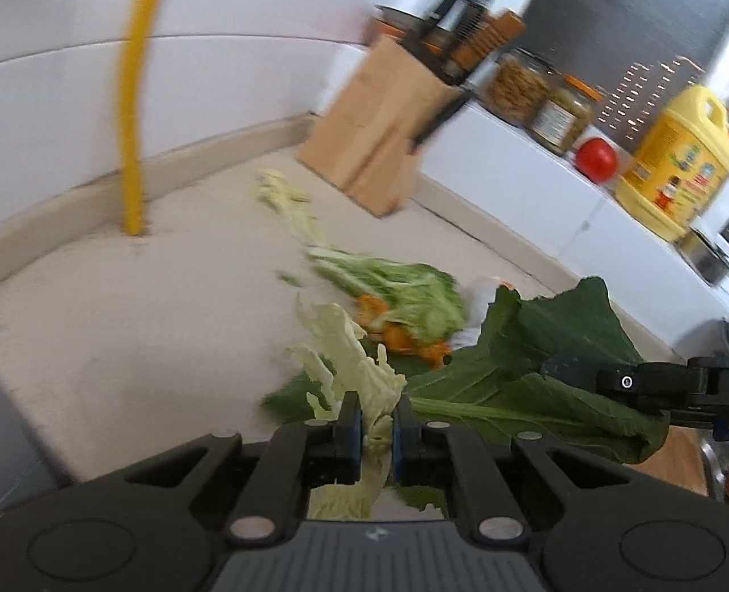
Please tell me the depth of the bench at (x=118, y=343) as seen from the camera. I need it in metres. 0.263 metres
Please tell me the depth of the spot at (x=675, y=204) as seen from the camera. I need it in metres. 0.471 metres
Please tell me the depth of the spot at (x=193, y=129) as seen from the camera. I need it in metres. 0.402 metres
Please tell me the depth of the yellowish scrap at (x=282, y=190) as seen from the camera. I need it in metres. 0.462 metres
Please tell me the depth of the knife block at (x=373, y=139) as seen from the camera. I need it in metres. 0.494 metres
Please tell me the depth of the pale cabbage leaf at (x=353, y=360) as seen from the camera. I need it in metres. 0.151 metres
